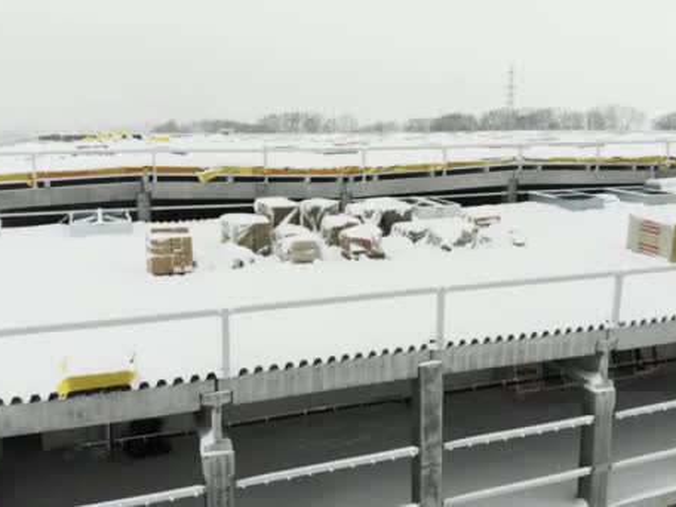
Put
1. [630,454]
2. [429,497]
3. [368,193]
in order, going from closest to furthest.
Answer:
[429,497] < [630,454] < [368,193]

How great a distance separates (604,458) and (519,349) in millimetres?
2075

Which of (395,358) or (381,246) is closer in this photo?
(395,358)

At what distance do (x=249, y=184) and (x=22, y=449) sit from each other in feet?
31.9

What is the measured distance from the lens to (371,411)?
10.9m

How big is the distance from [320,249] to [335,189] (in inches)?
281

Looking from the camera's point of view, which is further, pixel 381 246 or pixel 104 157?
pixel 104 157

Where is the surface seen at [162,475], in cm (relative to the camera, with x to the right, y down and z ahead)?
(-240, 304, 893)

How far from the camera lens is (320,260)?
431 inches

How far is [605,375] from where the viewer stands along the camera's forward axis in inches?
321

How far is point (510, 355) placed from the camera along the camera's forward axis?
7679 mm

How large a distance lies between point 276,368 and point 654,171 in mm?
20169

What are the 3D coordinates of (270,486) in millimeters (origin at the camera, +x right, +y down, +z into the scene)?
(-938, 3256, 9043)

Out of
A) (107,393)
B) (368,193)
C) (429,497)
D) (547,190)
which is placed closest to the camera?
(107,393)

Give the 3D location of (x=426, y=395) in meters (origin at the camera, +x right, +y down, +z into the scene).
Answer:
(1.01, 1.63, 7.39)

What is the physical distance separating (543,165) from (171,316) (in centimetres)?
1724

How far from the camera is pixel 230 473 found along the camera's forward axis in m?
6.74

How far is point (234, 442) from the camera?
1006cm

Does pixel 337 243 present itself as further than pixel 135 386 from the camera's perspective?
Yes

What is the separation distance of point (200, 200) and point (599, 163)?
1366 centimetres

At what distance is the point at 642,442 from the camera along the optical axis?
1016 cm

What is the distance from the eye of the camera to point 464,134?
4763 cm

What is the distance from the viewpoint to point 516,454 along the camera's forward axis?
9.85 meters
